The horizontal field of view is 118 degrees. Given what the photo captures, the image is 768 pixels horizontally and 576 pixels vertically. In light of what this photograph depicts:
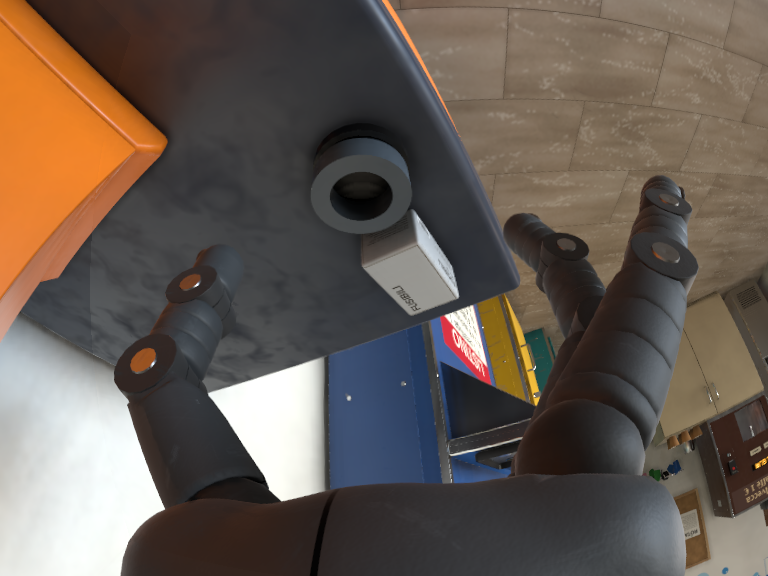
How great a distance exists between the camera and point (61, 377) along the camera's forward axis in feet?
0.981

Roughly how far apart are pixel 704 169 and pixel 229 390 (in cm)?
196.5

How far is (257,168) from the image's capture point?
0.590 ft

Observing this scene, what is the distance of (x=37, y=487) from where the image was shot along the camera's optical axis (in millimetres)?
222

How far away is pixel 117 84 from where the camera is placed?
128mm

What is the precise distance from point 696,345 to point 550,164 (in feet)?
6.464

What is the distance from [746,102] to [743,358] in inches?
70.97

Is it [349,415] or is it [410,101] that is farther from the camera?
[349,415]

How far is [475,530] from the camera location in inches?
1.16

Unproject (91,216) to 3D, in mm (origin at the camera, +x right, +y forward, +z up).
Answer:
(-166, 165, 41)

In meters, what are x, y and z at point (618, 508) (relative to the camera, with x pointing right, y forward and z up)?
(0.024, 0.028, -0.023)

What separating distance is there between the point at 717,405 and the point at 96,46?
9.797 ft

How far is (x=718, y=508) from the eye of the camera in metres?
1.521

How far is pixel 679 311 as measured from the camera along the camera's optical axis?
54 millimetres

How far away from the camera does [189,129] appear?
0.156 metres

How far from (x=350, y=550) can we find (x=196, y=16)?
0.177m

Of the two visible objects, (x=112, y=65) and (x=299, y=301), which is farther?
(x=299, y=301)

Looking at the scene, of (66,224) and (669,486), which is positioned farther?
(669,486)

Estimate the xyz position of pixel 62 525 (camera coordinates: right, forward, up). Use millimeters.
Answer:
(-331, 226, -244)

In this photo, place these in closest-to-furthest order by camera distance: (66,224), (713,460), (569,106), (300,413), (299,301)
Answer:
(66,224) < (299,301) < (300,413) < (569,106) < (713,460)

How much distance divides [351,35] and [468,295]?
20.4cm

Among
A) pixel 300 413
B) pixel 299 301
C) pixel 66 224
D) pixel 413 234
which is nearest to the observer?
pixel 66 224

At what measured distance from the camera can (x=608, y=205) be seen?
1394mm
